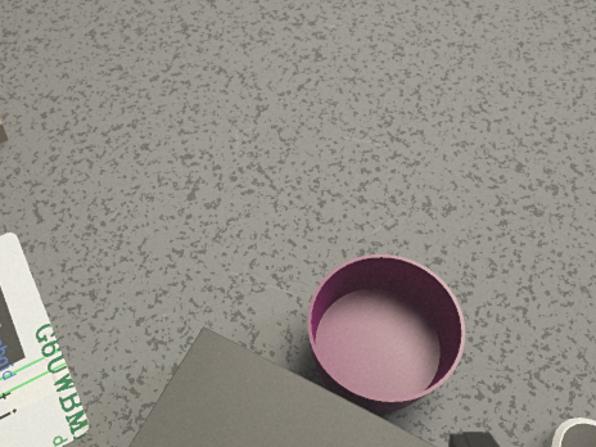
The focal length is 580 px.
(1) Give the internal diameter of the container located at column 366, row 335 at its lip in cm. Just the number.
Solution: 4.5
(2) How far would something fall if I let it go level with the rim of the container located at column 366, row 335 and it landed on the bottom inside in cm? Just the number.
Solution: 2.0
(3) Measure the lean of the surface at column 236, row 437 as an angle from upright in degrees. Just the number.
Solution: 90
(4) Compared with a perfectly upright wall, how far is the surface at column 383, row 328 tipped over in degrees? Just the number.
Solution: 90
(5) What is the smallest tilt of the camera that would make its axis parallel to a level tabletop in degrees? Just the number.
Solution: 59
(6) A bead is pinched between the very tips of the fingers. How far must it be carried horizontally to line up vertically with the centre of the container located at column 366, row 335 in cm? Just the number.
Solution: 6.5
